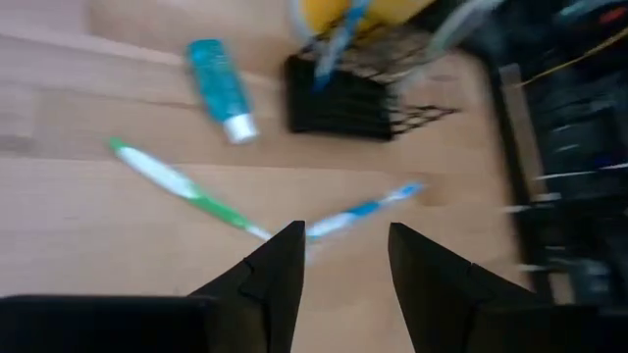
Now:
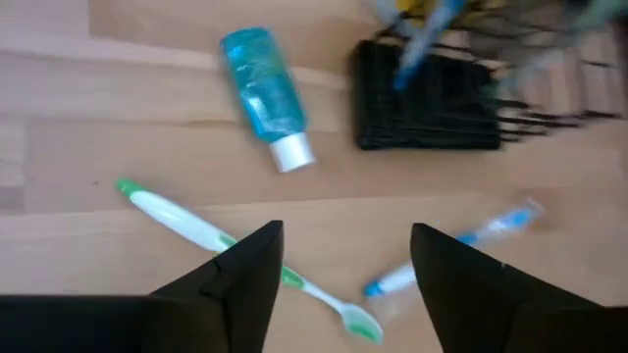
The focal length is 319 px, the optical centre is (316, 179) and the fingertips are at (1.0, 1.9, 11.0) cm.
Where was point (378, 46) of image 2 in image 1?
[302, 60]
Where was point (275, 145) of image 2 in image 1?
[227, 122]
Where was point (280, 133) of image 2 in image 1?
[230, 114]
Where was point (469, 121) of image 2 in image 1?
[368, 117]
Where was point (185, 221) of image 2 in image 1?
[162, 173]
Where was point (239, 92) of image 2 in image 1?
[201, 84]
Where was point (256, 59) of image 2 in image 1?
[213, 61]
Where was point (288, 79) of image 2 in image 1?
[237, 78]
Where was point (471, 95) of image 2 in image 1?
[369, 99]
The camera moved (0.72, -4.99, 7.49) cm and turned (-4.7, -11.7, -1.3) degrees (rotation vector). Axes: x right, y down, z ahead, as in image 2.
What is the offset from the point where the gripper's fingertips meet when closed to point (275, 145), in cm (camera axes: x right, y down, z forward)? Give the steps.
In image 1: (227, 122)
Lens distortion: small
With the camera's turn undone = (227, 122) rotated by (4.7, 11.7, 1.3) degrees = (295, 96)
Disparity in y = 96 - 145 = -49 px
Pixels from centre = 96 - 179 = -83 px
Depth = (focal length * move down - pixels from centre * move ahead) / disparity = (319 * (-4.99) - (-83) * 7.49) / (-49) = (-1591.81 - (-621.67)) / (-49) = -970.14 / (-49) = 19.8 cm
Right of the camera = (x - centre x) * depth / focal length = (275 - 316) * 19.8 / 319 = -2.5 cm
Down from the camera = (y - centre y) * depth / focal length = (145 - 179) * 19.8 / 319 = -2.1 cm
From the fingertips = (right, down, depth) - fingertips = (-2.5, -2.1, 19.8) - (1.0, 1.9, 11.0) = (-3.5, -4.0, 8.8) cm
Would closing now pinch that exact spot? no
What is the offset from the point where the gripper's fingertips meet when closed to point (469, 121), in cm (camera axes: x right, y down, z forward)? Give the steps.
In image 1: (368, 117)
Lens distortion: small
With the camera's turn undone = (368, 117) rotated by (4.7, 11.7, 1.3) degrees = (442, 87)
Disparity in y = 87 - 121 = -34 px
Pixels from centre = 87 - 179 = -92 px
Depth = (focal length * move down - pixels from centre * move ahead) / disparity = (319 * (-4.99) - (-92) * 7.49) / (-34) = (-1591.81 - (-689.08)) / (-34) = -902.73 / (-34) = 26.6 cm
Right of the camera = (x - centre x) * depth / focal length = (469 - 316) * 26.6 / 319 = 12.8 cm
Down from the camera = (y - centre y) * depth / focal length = (121 - 179) * 26.6 / 319 = -4.8 cm
From the fingertips = (right, down, depth) - fingertips = (12.8, -4.8, 26.6) - (1.0, 1.9, 11.0) = (11.8, -6.7, 15.6) cm
Would closing now pinch that exact spot? no
